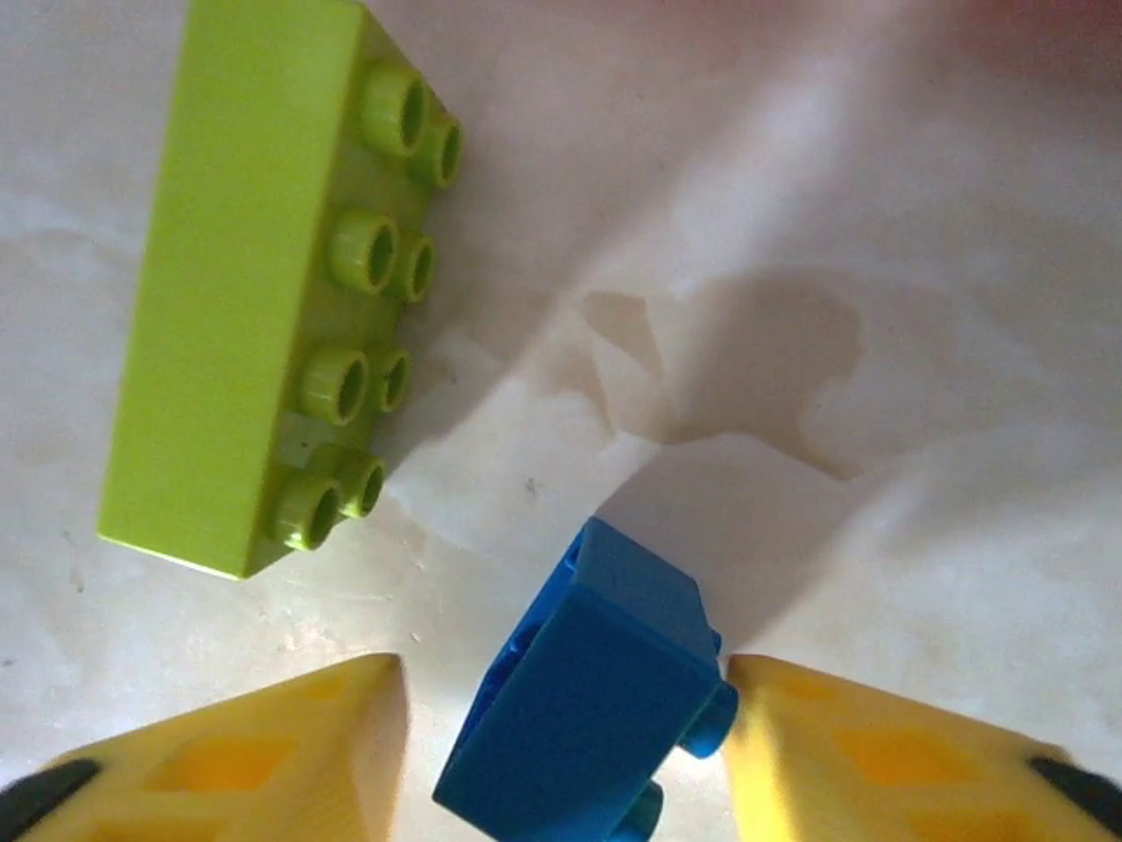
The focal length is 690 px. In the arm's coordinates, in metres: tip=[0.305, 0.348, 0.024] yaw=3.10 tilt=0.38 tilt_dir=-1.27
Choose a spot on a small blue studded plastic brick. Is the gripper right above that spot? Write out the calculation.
Small blue studded plastic brick: at (588, 700)
Going straight down, the gripper lands at: (565, 689)
Offset right in the picture ~ 0.005 m
Offset up in the picture ~ 0.007 m
Picture right, in the arm's axes = (cos(yaw), sin(yaw)) = (cos(3.10), sin(3.10)) = (-0.999, 0.042)
Picture up, in the arm's axes = (-sin(yaw), cos(yaw)) = (-0.042, -0.999)
Move = offset right * picture right + offset up * picture up = 0.005 * (-0.999, 0.042) + 0.007 * (-0.042, -0.999) = (-0.005, -0.007) m
New position = tip + move = (0.305, 0.348) + (-0.005, -0.007) = (0.300, 0.341) m
Length of the move = sqrt((-0.005)**2 + (-0.007)**2) = 0.009 m
Lined up (within 0.02 m)? 0.009 < 0.02, so yes
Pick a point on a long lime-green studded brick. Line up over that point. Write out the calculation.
Long lime-green studded brick: at (246, 281)
Going straight down, the gripper lands at: (565, 689)
Offset right in the picture ~ -0.032 m
Offset up in the picture ~ 0.053 m
Picture right, in the arm's axes = (cos(yaw), sin(yaw)) = (cos(3.10), sin(3.10)) = (-0.999, 0.042)
Picture up, in the arm's axes = (-sin(yaw), cos(yaw)) = (-0.042, -0.999)
Move = offset right * picture right + offset up * picture up = -0.032 * (-0.999, 0.042) + 0.053 * (-0.042, -0.999) = (0.030, -0.054) m
New position = tip + move = (0.305, 0.348) + (0.030, -0.054) = (0.335, 0.294) m
Length of the move = sqrt(0.030**2 + (-0.054)**2) = 0.062 m
Lined up before the move (within 0.02 m)? 0.062 >= 0.02, so no
